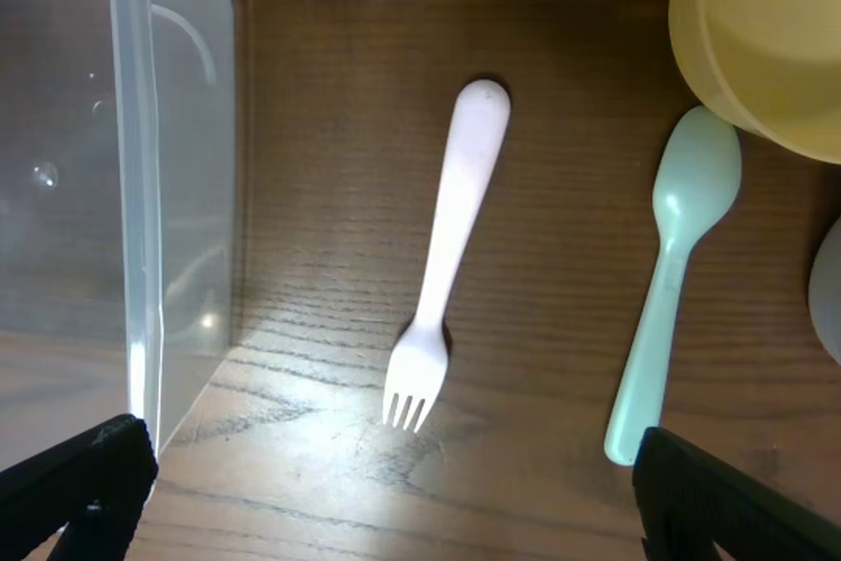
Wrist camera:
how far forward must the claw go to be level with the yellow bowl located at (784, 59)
13.9 cm in the pointing direction.
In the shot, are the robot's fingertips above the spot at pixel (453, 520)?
Yes.
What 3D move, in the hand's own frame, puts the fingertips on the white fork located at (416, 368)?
The hand-frame displacement from the fingertips to the white fork located at (416, 368) is 1.3 cm right, 5.8 cm down and 11.6 cm forward.
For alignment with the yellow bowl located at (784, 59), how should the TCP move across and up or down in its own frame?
The sideways and vertical offset from the gripper's axis to the yellow bowl located at (784, 59) is 15.2 cm right and 6.8 cm up.
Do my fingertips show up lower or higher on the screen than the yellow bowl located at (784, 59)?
The fingertips are lower in the 2D image.
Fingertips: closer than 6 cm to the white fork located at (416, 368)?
no
